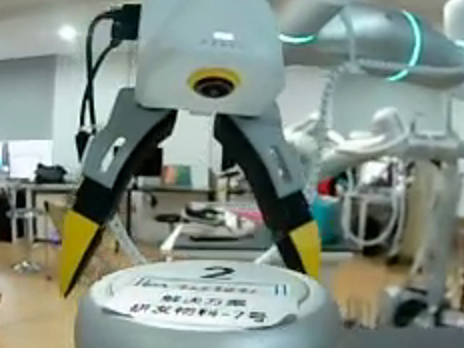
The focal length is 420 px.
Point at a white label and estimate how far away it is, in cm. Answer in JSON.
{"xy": [221, 303], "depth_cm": 7.3}
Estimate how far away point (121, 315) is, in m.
0.066
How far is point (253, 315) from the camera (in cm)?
6.8
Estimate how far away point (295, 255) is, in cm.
26.0
